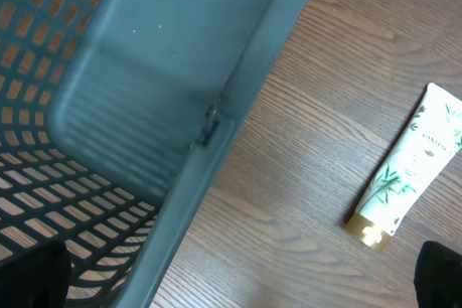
gap between jaw tips and the tube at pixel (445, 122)? I need it in millimetres. A rough figure will do.
about 391 millimeters
Check the distance from my fingertips to the basket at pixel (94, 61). I need it in millimetres. A rough figure will do.
about 446 millimeters
